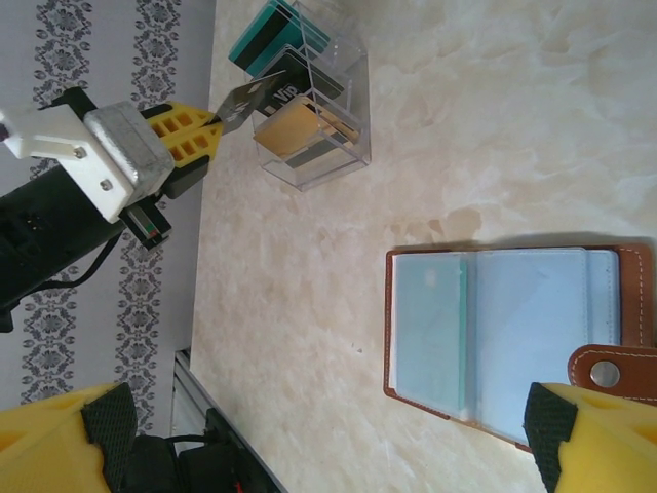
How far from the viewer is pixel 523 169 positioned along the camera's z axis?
215 mm

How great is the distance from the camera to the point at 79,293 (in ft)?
2.17

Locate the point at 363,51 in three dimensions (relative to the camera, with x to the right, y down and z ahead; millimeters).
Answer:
(29, -163, 329)

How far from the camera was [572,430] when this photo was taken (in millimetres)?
77

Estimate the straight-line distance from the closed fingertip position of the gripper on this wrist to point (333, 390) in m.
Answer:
0.27

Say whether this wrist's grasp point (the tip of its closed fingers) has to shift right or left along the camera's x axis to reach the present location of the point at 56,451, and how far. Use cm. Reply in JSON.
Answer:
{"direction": "left", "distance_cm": 4.8}

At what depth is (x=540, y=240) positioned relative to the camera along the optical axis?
0.678 ft

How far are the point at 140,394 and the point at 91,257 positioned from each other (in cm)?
26.8

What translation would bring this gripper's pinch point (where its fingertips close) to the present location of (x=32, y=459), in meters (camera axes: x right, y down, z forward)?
(-0.048, -0.002, -0.029)

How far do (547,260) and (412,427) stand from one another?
15.0 cm

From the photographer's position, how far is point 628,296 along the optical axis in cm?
16.9

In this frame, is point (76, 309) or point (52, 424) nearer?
point (52, 424)

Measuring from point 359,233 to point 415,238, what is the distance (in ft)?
0.20

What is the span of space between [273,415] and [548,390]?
0.40 m

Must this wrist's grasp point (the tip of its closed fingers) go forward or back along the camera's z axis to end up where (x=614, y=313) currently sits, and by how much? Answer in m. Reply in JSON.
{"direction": "forward", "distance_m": 0.077}

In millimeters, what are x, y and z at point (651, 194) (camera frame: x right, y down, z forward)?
(136, -24, 168)

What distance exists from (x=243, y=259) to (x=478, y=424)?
14.15 inches

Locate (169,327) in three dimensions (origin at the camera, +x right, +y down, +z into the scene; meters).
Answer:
(-0.297, 0.143, 0.753)

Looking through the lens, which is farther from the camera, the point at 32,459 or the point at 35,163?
the point at 35,163

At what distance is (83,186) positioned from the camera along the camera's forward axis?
0.22 m

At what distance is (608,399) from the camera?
80mm

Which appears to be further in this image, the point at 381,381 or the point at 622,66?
the point at 381,381

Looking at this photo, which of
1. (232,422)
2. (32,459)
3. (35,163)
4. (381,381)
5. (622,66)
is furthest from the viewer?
(35,163)

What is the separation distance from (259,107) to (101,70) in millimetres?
444

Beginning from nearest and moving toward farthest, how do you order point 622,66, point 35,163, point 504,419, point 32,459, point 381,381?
point 32,459 → point 622,66 → point 504,419 → point 381,381 → point 35,163

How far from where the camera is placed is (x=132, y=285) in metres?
0.71

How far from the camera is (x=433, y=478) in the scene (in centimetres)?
25.7
